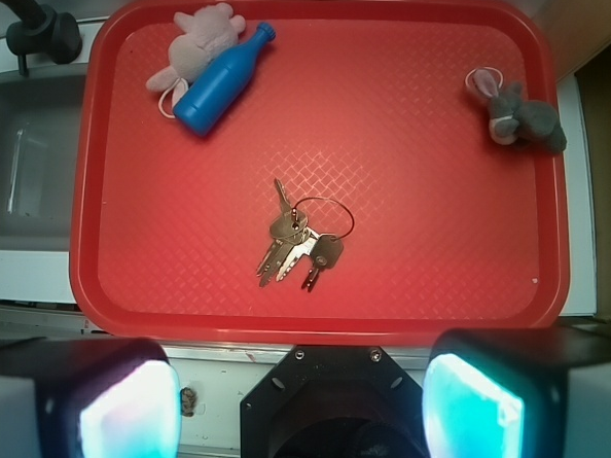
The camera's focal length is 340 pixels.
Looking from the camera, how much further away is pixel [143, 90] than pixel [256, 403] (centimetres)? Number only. 4
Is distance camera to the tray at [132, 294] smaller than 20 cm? No
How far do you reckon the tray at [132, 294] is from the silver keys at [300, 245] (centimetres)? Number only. 15
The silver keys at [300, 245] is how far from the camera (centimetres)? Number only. 29
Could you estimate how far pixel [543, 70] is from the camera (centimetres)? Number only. 30
